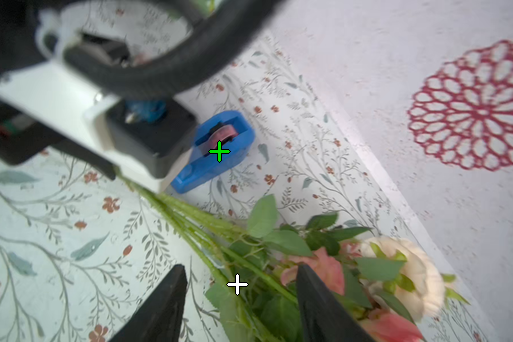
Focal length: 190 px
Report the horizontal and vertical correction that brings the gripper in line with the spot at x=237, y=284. 0.5 centimetres left, then 8.1 centimetres down
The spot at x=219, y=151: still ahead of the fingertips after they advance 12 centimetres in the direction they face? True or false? true
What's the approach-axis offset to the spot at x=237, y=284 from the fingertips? 5.0 centimetres
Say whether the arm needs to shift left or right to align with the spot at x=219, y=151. left
